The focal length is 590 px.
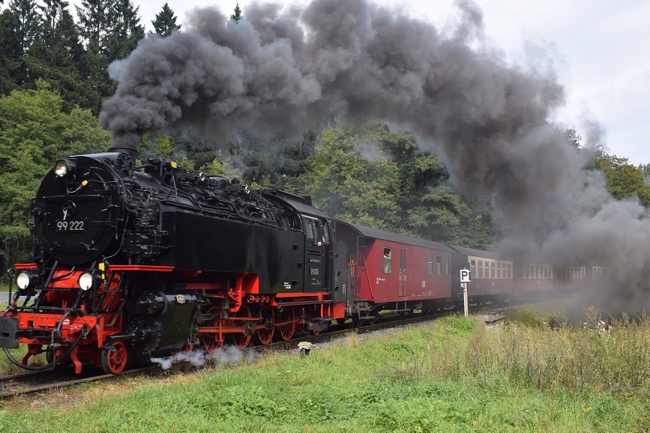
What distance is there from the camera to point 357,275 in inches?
646

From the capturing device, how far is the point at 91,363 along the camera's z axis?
9124 millimetres

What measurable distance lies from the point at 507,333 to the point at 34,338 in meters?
7.57

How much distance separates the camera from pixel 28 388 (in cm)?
738

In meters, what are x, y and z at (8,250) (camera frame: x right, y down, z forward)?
(-18.75, 2.02, 34.74)

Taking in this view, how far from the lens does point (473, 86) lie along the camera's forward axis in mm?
15933

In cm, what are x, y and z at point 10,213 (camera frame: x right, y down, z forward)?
(-1737, -19, 3245)

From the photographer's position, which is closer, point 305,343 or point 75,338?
point 75,338

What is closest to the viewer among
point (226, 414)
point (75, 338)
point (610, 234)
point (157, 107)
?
point (226, 414)

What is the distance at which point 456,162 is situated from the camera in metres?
18.2

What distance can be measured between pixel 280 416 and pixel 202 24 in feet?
28.8

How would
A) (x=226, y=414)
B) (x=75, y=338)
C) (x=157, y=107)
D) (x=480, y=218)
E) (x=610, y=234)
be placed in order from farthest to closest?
(x=480, y=218)
(x=610, y=234)
(x=157, y=107)
(x=75, y=338)
(x=226, y=414)

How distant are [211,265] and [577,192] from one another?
67.5 ft

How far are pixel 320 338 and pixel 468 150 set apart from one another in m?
7.71

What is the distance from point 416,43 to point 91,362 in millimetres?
10693

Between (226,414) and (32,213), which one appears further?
(32,213)

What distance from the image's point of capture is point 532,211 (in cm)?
2096

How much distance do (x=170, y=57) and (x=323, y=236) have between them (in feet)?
17.7

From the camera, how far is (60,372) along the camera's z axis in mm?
8701

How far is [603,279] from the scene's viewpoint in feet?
72.9

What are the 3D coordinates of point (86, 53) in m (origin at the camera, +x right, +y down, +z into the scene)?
(-18.81, -12.86, 46.74)

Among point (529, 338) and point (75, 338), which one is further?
point (529, 338)

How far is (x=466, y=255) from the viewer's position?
77.0 feet
